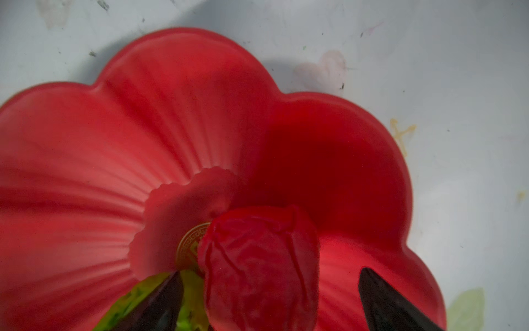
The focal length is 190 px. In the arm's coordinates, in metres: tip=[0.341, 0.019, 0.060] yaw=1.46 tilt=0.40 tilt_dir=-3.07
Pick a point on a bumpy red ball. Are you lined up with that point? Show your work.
Bumpy red ball: pixel (260, 266)
Going straight down, the gripper lands at: (266, 279)
Gap right in the picture ≈ -0.002 m
Gap up in the picture ≈ 0.011 m
Picture right, in the arm's axes = (cos(yaw), sin(yaw)) = (cos(1.46), sin(1.46)) = (0.111, 0.994)
Picture up, in the arm's axes = (-sin(yaw), cos(yaw)) = (-0.994, 0.111)
Move = gap right × picture right + gap up × picture up = -0.002 × (0.111, 0.994) + 0.011 × (-0.994, 0.111) = (-0.011, -0.001) m
Goal = tip + move = (0.341, 0.019) + (-0.011, -0.001) = (0.330, 0.018) m
Length of the move = √((-0.011)² + (-0.001)²) = 0.011 m
Lined up (within 0.02 m)? 0.011 < 0.02, so yes
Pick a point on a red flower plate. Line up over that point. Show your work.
Red flower plate: pixel (114, 143)
Going straight down, the gripper lands at: (266, 279)
Gap right in the picture ≈ -0.093 m
Gap up in the picture ≈ 0.065 m
Picture right, in the arm's axes = (cos(yaw), sin(yaw)) = (cos(1.46), sin(1.46)) = (0.111, 0.994)
Picture up, in the arm's axes = (-sin(yaw), cos(yaw)) = (-0.994, 0.111)
Move = gap right × picture right + gap up × picture up = -0.093 × (0.111, 0.994) + 0.065 × (-0.994, 0.111) = (-0.075, -0.085) m
Goal = tip + move = (0.341, 0.019) + (-0.075, -0.085) = (0.266, -0.066) m
Length of the move = √((-0.075)² + (-0.085)²) = 0.113 m
Lined up before the move (within 0.02 m)? 0.113 ≥ 0.02, so no
